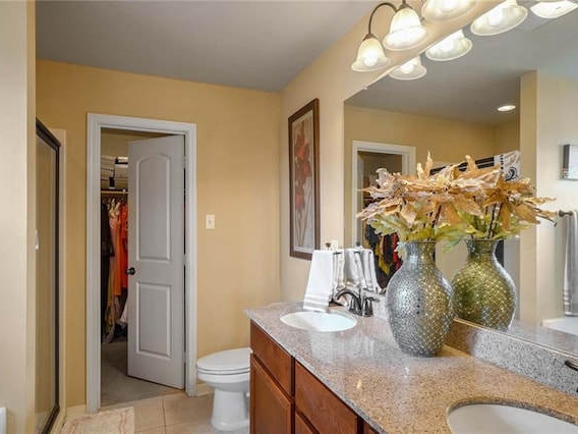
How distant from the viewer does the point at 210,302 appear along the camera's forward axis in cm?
285

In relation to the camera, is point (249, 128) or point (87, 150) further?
point (249, 128)

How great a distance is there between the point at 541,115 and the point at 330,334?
106 centimetres

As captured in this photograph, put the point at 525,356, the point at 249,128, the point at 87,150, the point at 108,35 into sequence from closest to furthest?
the point at 525,356 < the point at 108,35 < the point at 87,150 < the point at 249,128

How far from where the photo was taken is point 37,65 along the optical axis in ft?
7.98

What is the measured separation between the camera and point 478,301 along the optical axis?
1.23m

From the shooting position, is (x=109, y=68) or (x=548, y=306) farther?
(x=109, y=68)

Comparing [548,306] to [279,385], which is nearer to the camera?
[548,306]

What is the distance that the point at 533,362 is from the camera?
1022 millimetres

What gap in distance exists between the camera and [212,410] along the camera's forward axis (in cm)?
252

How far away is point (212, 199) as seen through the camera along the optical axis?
9.39ft

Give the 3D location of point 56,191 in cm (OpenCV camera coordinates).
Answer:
(-152, -17, 238)

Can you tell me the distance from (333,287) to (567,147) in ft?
3.88

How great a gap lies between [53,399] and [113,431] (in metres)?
0.42

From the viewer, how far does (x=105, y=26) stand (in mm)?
2045

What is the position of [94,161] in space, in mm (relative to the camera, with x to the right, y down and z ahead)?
(-1361, -388, 2548)

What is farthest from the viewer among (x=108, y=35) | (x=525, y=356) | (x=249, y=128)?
(x=249, y=128)

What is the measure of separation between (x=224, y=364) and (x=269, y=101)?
6.75 ft

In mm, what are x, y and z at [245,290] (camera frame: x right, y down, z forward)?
(-353, 605, 2961)

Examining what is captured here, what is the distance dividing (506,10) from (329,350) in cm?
128

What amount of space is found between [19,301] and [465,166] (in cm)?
187

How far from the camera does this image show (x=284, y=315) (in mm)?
1806

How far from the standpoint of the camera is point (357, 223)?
6.36 ft
